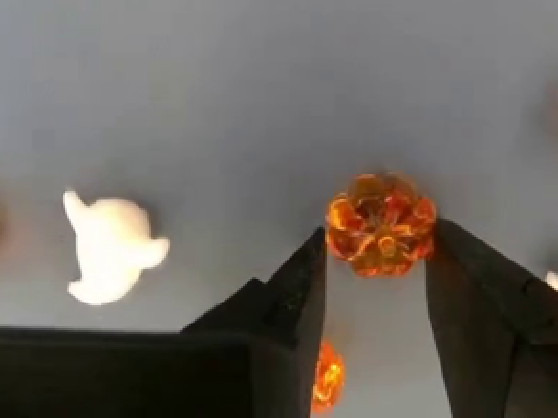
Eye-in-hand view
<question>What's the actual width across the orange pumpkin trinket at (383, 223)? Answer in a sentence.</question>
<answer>My estimate is 2.3 centimetres.</answer>
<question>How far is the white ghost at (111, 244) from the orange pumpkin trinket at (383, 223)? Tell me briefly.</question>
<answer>About 5.8 centimetres, straight-line.</answer>
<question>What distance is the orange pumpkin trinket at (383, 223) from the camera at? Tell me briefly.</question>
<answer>Approximately 9.6 centimetres.</answer>
